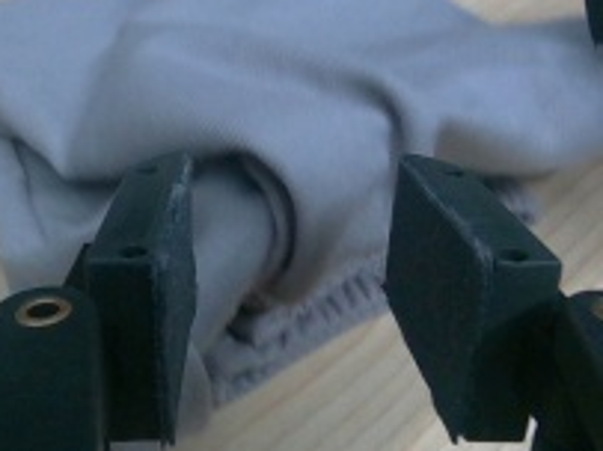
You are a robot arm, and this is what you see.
Ranking the point at (51,277) and the point at (503,167) by distance from the camera, which comes out farther?

point at (503,167)

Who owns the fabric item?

The photo can't tell us that.

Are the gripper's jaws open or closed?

The jaws are open, with a gap between them.

What is the distance between the camera and the cloth at (274,54)? Answer in meters.

0.176

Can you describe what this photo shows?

A piece of grey fabric with a gathered, ribbed edge lies in a heap on a pale, wood-grained surface. Two dark gripper jaws reach in from the left and right in the foreground. The picture is slightly blurry.

